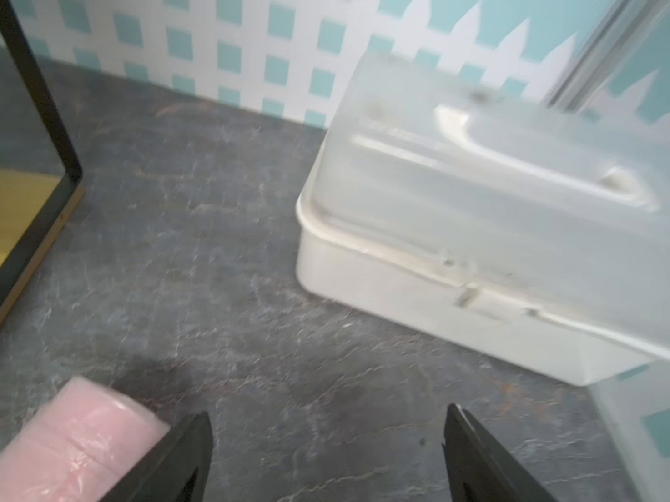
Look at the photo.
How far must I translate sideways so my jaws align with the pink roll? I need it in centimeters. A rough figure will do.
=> 10 cm left
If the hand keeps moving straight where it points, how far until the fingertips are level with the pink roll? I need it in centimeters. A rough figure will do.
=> 2 cm
